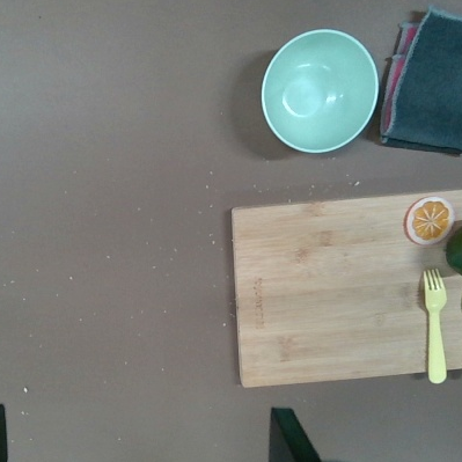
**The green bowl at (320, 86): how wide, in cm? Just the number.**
11.6

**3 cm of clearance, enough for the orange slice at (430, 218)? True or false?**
false

